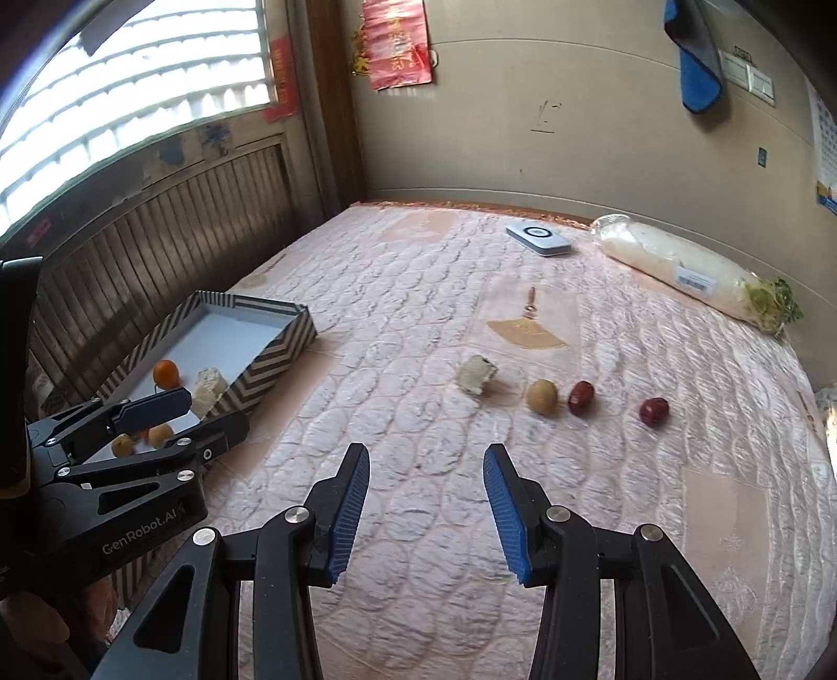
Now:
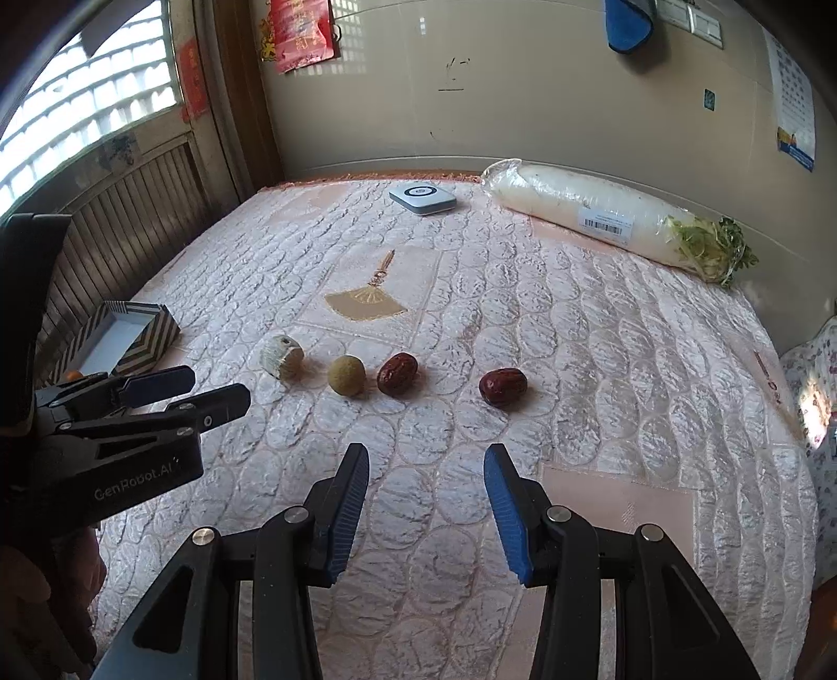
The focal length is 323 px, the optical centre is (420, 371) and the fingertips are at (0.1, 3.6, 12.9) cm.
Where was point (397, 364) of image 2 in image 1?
[585, 389]
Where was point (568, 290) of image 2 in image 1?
[675, 337]
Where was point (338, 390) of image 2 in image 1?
[536, 409]
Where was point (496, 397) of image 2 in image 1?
[654, 418]
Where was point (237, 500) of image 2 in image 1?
[450, 509]
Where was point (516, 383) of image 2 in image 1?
[664, 409]
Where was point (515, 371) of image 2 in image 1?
[663, 400]
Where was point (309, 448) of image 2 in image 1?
[520, 458]
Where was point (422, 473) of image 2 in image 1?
[610, 476]
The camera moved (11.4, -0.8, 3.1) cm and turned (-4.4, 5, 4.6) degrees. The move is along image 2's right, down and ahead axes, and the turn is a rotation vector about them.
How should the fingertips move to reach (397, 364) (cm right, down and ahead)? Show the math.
In image 1: (585, 389)
Lens distortion: too large to triangulate
Depth by eye ≈ 19.1 cm
Right of the camera = (x − centre x) × depth / focal length = (397 − 420) × 19.1 / 323 = -1.4 cm
Down from the camera = (y − centre y) × depth / focal length = (364 − 371) × 19.1 / 323 = -0.4 cm
Offset = (right, down, depth) − fingertips = (-1.4, -0.4, 19.1) − (0.1, 3.6, 12.9) = (-1.5, -4.0, 6.2) cm
Would the fingertips close on that exact spot? no
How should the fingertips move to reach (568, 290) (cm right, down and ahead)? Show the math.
In image 1: (675, 337)
Lens distortion: too large to triangulate
Depth by eye ≈ 24.6 cm
Right of the camera ≈ 12.5 cm
Down from the camera ≈ -6.9 cm
Offset = (right, down, depth) − fingertips = (12.5, -6.9, 24.6) − (0.1, 3.6, 12.9) = (12.4, -10.5, 11.7) cm
Would the fingertips close on that exact spot? no
